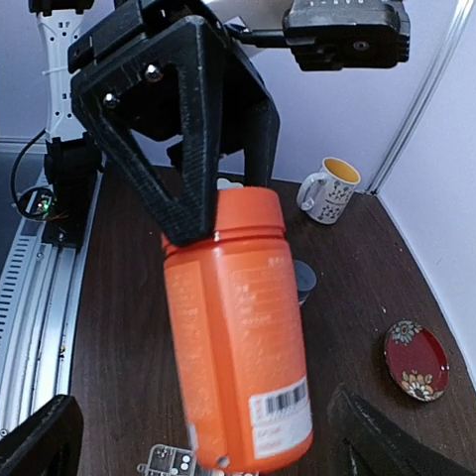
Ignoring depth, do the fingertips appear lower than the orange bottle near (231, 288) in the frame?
Yes.

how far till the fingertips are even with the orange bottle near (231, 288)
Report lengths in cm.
3.5 centimetres.

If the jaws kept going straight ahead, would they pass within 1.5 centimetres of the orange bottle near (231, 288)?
No.

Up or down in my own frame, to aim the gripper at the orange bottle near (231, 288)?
Up.

